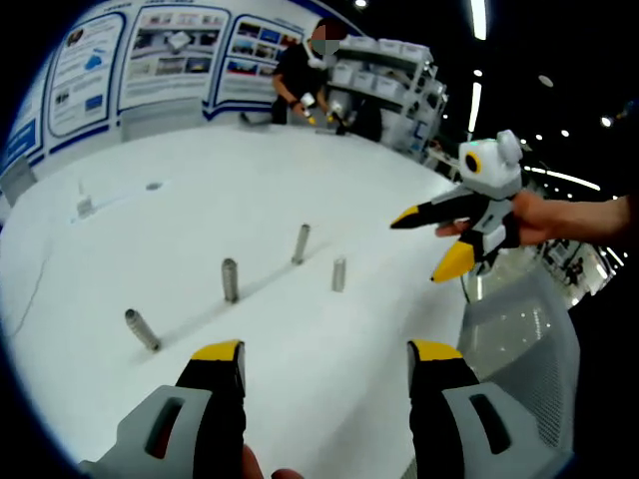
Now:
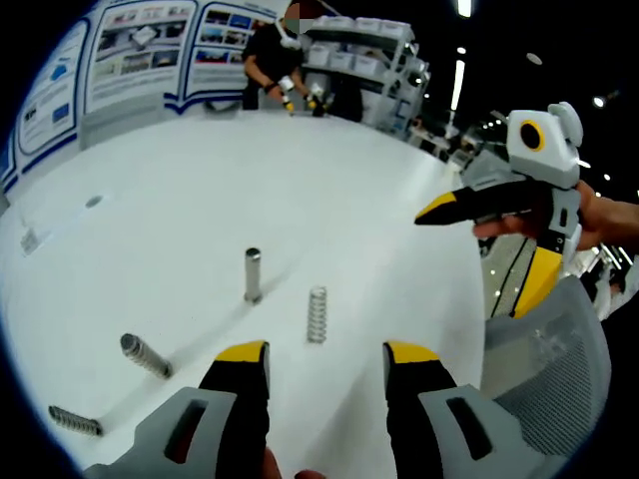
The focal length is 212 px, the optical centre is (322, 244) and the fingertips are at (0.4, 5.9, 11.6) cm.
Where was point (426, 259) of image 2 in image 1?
[424, 256]
